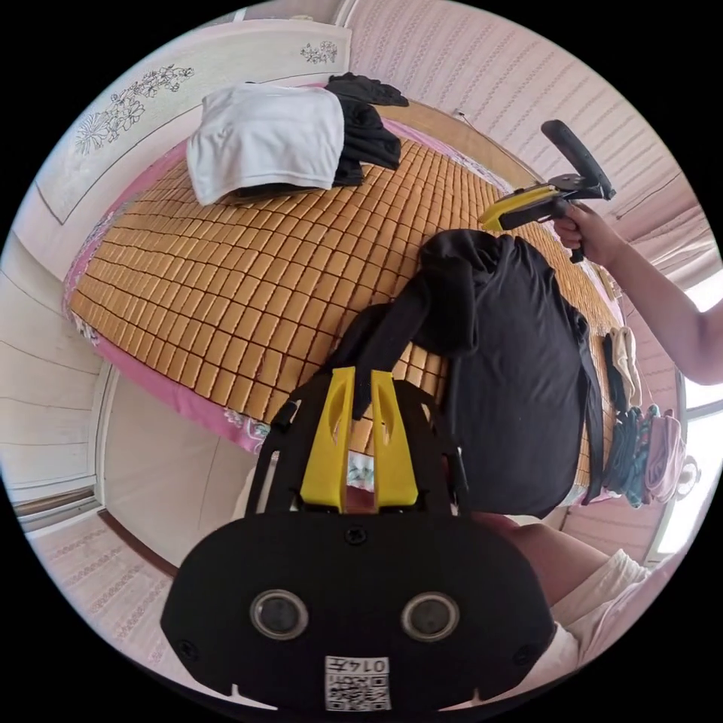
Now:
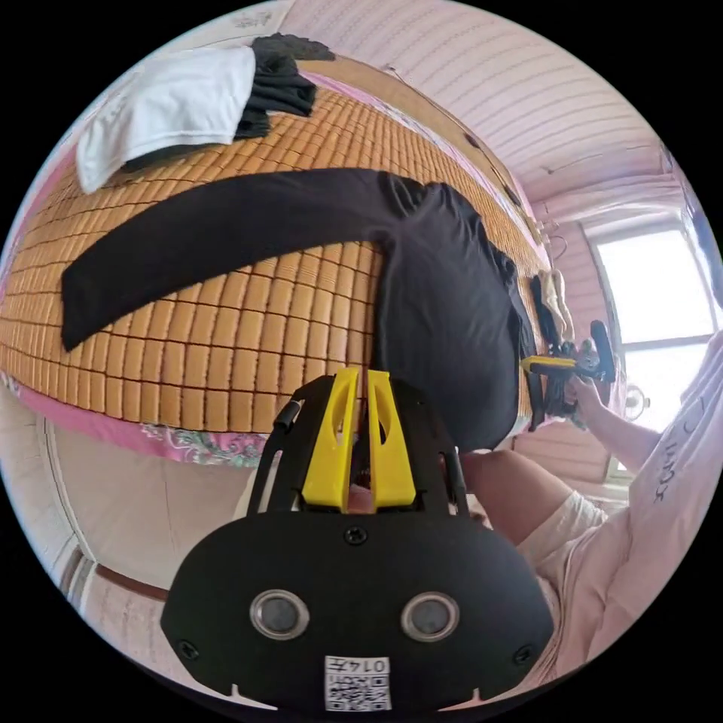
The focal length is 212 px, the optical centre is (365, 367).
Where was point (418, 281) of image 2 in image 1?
[490, 331]
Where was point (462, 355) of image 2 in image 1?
[526, 412]
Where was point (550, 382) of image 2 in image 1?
[613, 451]
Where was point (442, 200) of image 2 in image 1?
[518, 254]
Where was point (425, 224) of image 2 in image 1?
[499, 277]
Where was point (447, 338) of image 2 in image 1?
[513, 392]
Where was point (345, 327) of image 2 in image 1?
[421, 368]
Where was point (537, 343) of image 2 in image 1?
[604, 409]
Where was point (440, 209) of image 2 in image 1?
[515, 263]
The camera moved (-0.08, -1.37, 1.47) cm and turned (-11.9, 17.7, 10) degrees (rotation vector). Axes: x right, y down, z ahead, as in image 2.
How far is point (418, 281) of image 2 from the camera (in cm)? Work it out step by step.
Same point in image 1: (490, 331)
Lens distortion: too large to triangulate
Estimated depth ~ 31.7 cm
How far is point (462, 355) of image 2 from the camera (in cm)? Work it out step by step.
Same point in image 1: (526, 412)
Lens distortion: too large to triangulate
Estimated depth ~ 36.4 cm
